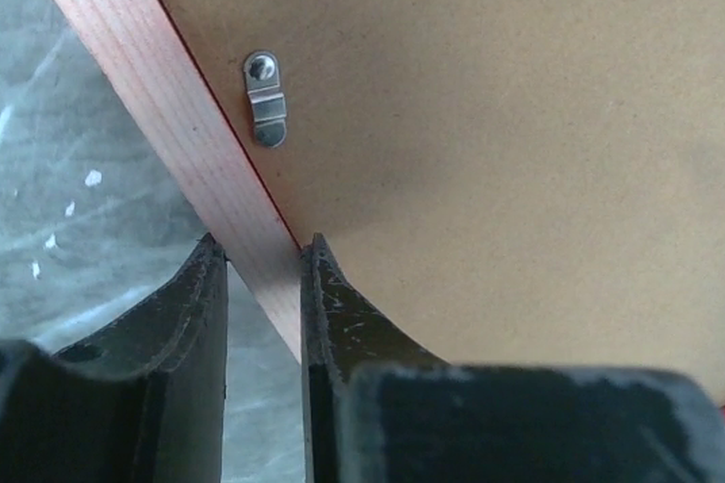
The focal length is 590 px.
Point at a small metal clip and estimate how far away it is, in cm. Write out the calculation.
Position in the image: (261, 69)
Edge pixels: (258, 51), (274, 146)
Apparent size = sqrt((274 - 258)^2 + (146 - 51)^2) = 96 px
Real size ≈ 2.3 cm
Distance from the camera = focal length * real size / apparent size = 590 * 2.3 / 96 = 14.1 cm
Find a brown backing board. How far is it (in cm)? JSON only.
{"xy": [560, 23], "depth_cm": 14.6}
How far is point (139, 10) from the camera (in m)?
0.11
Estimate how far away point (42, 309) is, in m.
0.15
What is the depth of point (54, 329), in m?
0.16
